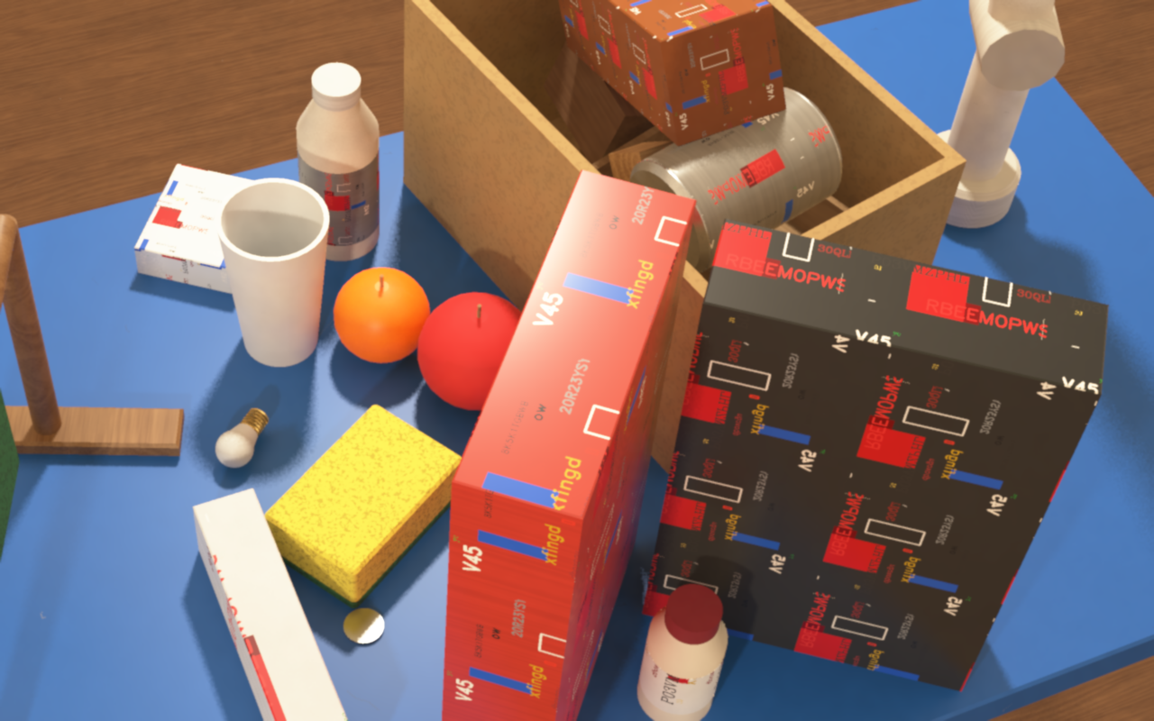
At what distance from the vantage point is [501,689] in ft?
3.085

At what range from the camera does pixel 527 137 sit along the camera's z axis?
3.781ft

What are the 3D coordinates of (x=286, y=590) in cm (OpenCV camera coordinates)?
(-16.1, 12.8, 107.2)

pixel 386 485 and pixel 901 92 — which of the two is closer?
pixel 386 485

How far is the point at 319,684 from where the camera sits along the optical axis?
103.8 centimetres

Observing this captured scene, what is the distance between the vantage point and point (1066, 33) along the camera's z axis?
8.627 ft

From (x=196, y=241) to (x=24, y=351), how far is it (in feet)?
0.593

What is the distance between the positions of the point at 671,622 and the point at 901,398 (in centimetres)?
18.6

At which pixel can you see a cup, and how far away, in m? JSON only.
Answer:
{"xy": [276, 283], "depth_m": 1.152}

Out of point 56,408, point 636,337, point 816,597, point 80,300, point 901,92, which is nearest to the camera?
point 636,337

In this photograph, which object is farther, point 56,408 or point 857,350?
point 56,408

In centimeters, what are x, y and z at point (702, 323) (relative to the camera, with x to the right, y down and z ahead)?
(6.0, -1.7, 92.4)

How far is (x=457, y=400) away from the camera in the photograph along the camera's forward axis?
118.6 cm

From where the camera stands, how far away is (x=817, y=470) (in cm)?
98.9

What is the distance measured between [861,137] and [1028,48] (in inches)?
4.84

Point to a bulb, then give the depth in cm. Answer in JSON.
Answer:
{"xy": [241, 440], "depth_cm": 116.3}

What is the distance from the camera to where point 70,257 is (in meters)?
1.271

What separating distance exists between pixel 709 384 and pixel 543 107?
0.456 meters

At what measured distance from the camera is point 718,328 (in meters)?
0.924
